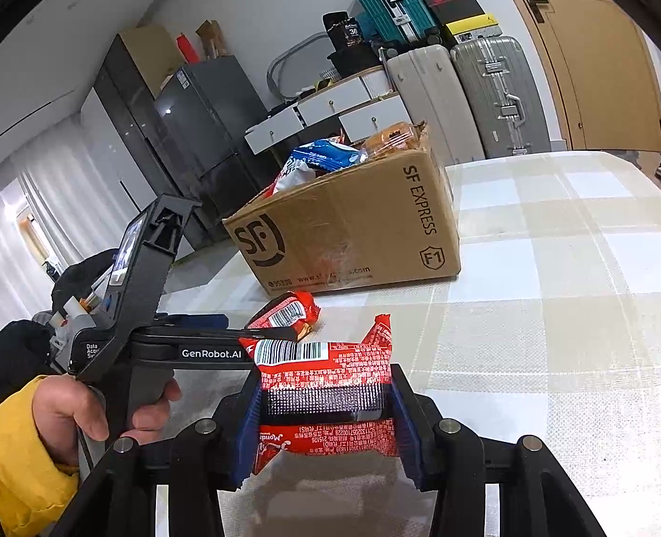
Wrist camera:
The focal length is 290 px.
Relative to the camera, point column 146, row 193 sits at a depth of 2794 millimetres.
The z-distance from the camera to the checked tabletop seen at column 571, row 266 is 177 millimetres.
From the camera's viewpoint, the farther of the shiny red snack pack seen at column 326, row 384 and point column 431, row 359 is point column 431, row 359.
